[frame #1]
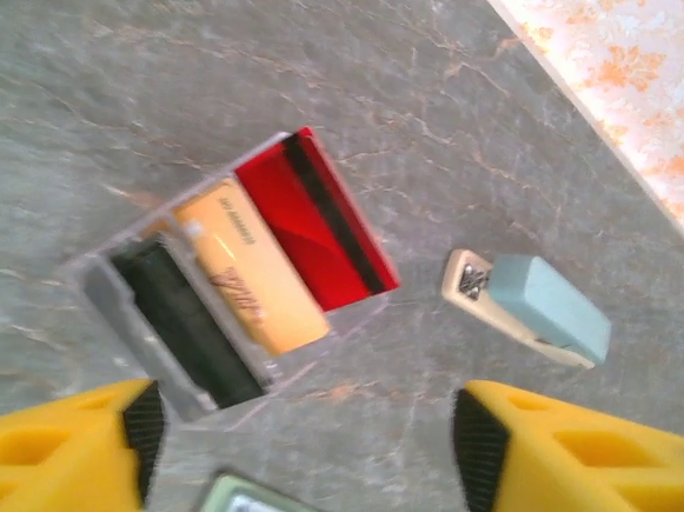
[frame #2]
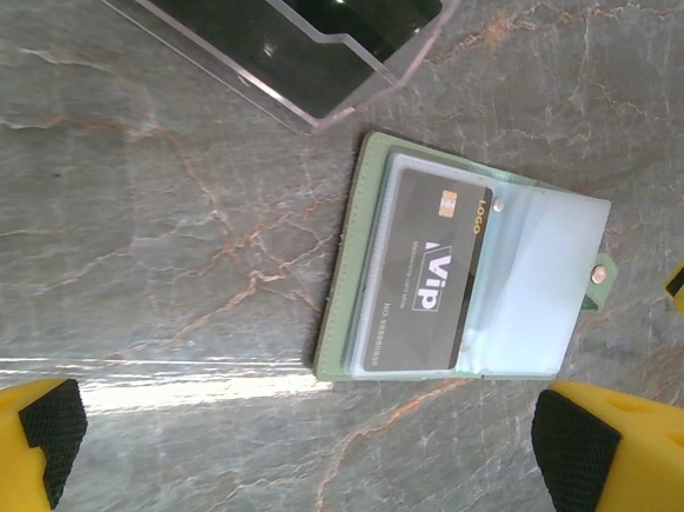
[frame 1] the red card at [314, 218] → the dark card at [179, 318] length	7.9cm
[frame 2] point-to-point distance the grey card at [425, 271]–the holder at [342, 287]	3.9cm
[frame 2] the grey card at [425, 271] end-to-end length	8.5cm
